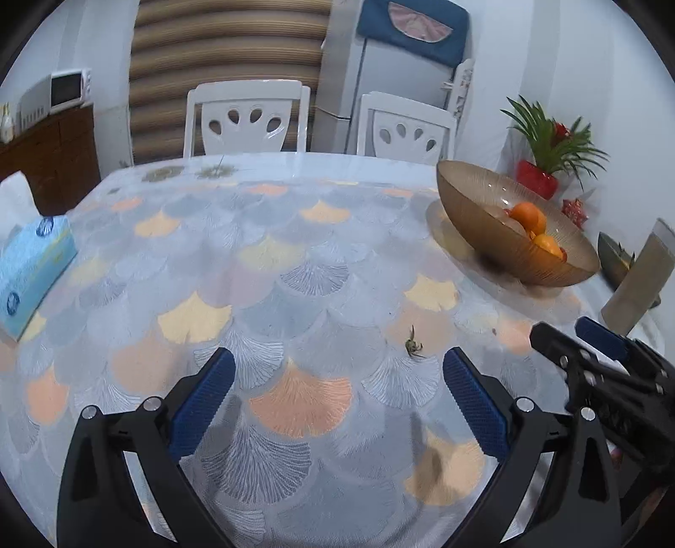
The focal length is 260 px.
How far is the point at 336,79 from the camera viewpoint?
953 mm

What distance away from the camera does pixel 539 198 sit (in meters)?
0.336

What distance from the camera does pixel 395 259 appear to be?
0.247 metres

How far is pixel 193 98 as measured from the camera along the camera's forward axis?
52.6cm

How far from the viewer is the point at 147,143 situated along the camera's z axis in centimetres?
121.4

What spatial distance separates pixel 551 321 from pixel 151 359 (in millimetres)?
363

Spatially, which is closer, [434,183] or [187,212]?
[187,212]

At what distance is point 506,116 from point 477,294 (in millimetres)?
760

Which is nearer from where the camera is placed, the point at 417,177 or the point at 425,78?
the point at 417,177

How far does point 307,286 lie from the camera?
0.201 metres

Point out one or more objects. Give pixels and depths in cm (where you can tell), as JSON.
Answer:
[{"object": "small green fruit stem", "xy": [412, 347], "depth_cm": 17.1}, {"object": "blue tissue box", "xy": [36, 269]}]

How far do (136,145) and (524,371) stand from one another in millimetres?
2065

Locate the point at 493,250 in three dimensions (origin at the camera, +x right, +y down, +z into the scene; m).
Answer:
(0.157, -0.028, 0.229)

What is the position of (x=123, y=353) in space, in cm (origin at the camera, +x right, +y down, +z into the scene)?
(-14.2, 5.0, 12.4)

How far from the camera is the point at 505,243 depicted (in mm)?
206

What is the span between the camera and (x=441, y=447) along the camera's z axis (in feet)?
0.387

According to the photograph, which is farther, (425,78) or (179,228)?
(425,78)

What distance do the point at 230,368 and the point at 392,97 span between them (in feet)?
2.767
